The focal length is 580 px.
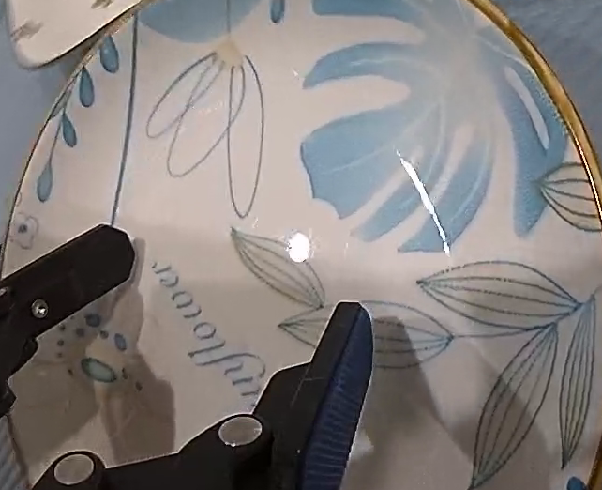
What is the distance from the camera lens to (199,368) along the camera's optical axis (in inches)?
6.47

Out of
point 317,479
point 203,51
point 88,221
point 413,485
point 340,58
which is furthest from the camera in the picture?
point 88,221

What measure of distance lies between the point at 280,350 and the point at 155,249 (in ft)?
0.181

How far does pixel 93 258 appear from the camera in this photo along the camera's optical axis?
0.541 ft

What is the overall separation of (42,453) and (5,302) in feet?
0.192

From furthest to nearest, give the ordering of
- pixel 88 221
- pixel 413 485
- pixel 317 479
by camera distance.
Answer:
pixel 88 221, pixel 413 485, pixel 317 479

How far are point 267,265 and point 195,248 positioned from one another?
0.027 m

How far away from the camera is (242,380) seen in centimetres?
15.6

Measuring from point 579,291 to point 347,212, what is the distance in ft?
0.206

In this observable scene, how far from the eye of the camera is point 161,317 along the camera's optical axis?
174mm

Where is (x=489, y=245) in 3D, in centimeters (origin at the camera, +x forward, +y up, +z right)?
(11.8, 0.0, 4.0)

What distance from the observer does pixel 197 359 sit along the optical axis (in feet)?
0.542

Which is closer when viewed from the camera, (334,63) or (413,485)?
(413,485)

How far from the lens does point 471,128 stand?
12.0 centimetres

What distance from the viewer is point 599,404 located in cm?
8.8

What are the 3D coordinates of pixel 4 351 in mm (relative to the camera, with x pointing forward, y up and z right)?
(128, -27, -74)

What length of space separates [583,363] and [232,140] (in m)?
0.113

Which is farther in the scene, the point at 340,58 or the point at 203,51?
the point at 203,51

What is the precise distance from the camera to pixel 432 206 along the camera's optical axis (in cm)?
12.9

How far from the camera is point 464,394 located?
0.119 m

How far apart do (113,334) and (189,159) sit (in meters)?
0.061

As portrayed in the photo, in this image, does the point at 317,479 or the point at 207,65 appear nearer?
the point at 317,479

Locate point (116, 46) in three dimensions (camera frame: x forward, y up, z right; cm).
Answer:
(17.6, 6.1, -6.3)
